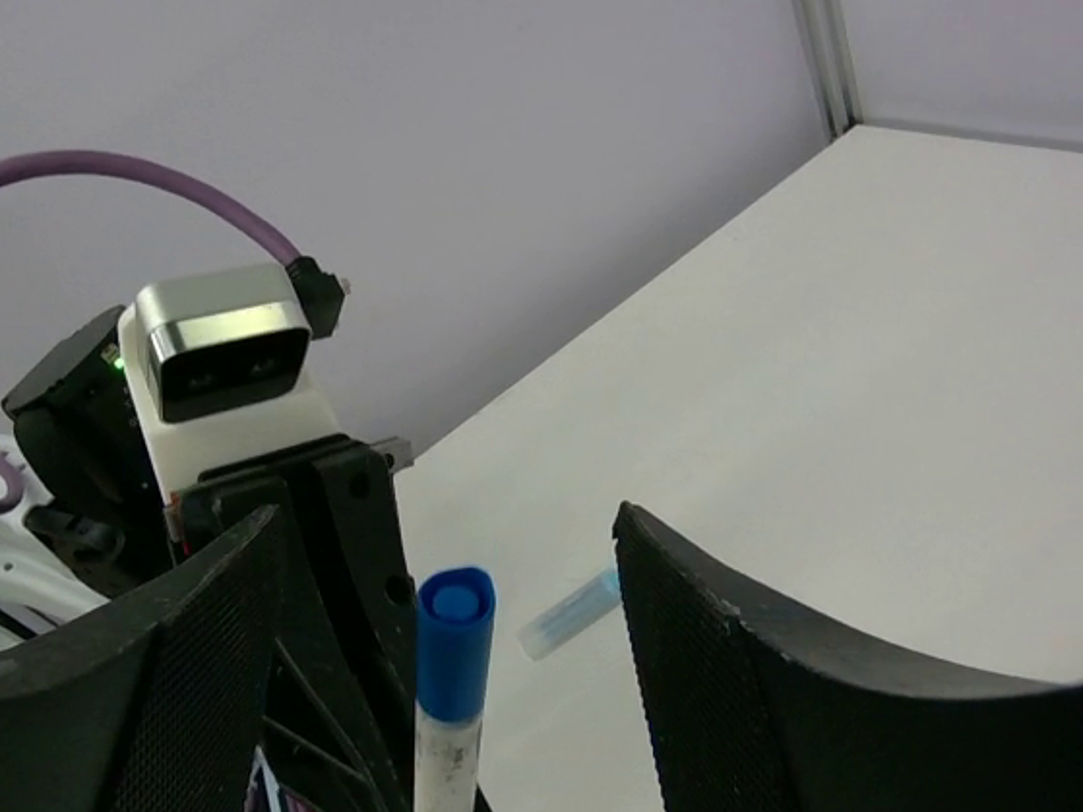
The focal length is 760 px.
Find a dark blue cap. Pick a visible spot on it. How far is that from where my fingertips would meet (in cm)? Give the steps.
Where the fingertips would meet: pixel (449, 526), depth ≈ 14.9 cm
Dark blue cap: pixel (456, 597), depth ≈ 14.4 cm
Forward = object depth − fingertip depth = 14.4 − 14.9 = -0.5 cm
Right of the fingertips ≈ 0.1 cm
Down from the fingertips ≈ 1.3 cm
Straight-line distance = √(forward² + right² + down²) = √((-0.5)² + 0.1² + 1.3²) = 1.4 cm
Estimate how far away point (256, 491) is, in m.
0.212
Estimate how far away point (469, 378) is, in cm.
83.9
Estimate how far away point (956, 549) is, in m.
0.444
